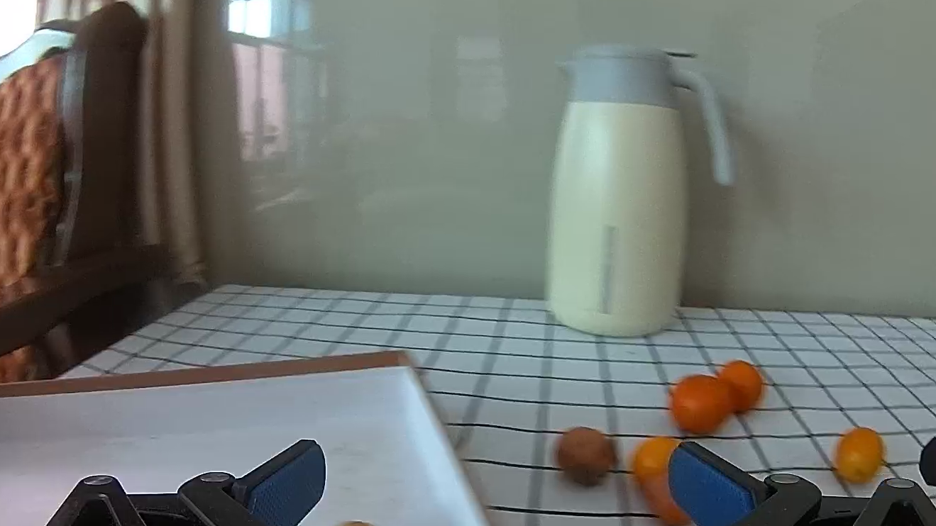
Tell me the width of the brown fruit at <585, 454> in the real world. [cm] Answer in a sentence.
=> The span of the brown fruit at <585, 454> from edge to edge is 3.5 centimeters.
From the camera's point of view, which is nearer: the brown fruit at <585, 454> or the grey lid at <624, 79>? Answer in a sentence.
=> Between the brown fruit at <585, 454> and the grey lid at <624, 79>, the one more in the foreground is the brown fruit.
